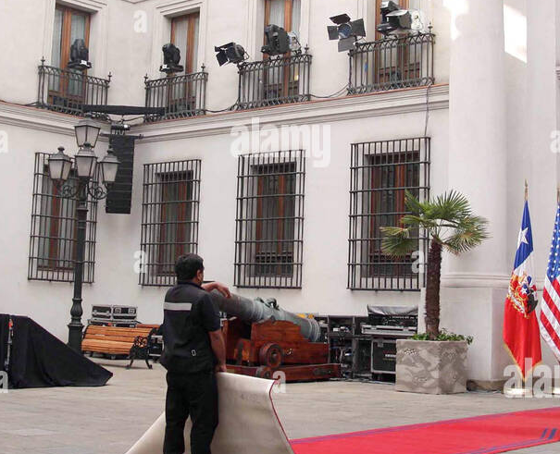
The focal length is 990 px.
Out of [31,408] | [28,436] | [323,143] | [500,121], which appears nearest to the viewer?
[28,436]

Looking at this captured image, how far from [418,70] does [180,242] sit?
618cm

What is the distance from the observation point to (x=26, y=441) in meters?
8.60

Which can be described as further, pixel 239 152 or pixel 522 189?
pixel 239 152

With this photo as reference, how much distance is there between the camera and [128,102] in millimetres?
20987

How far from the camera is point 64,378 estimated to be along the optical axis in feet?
45.9

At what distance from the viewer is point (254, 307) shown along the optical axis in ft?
25.7

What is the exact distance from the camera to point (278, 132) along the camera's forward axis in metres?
18.2

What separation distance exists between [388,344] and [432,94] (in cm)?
412

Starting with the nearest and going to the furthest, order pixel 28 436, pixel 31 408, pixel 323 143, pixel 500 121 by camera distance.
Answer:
1. pixel 28 436
2. pixel 31 408
3. pixel 500 121
4. pixel 323 143

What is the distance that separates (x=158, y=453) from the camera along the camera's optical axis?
7326mm

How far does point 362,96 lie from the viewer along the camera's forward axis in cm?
1692

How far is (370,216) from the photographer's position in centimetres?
1683

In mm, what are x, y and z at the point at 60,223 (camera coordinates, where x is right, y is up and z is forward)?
(-4371, 79, 19751)

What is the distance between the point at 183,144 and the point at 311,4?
3.92 meters

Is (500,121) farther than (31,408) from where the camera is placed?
Yes

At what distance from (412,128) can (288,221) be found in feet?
9.97

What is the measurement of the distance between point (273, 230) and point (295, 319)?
5.90m

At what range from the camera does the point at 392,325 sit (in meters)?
16.0

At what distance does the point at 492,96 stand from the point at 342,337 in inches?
186

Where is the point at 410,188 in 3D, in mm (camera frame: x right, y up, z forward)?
(2176, 651, 16486)

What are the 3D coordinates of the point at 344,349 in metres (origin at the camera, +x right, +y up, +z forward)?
(1.08, -2.04, 16.58)

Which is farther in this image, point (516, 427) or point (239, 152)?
point (239, 152)
